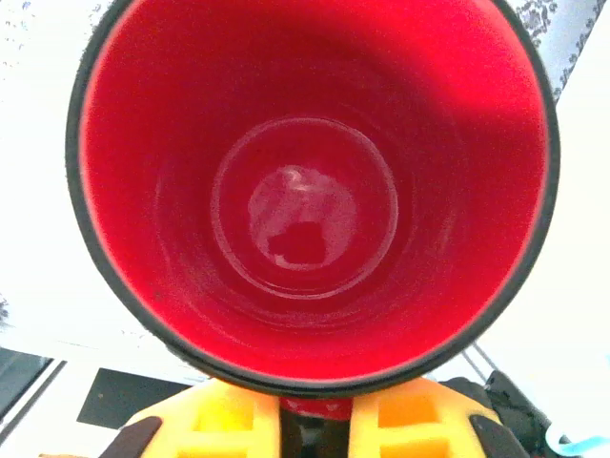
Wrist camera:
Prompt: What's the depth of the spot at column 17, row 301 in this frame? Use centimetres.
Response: 71.1 cm

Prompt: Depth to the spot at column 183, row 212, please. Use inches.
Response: 4.2 in

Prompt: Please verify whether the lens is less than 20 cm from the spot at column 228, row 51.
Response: yes

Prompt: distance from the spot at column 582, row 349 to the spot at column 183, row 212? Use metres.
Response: 0.557 m

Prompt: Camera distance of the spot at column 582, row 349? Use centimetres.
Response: 47.3 cm

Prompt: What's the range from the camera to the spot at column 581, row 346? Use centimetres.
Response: 47.6 cm

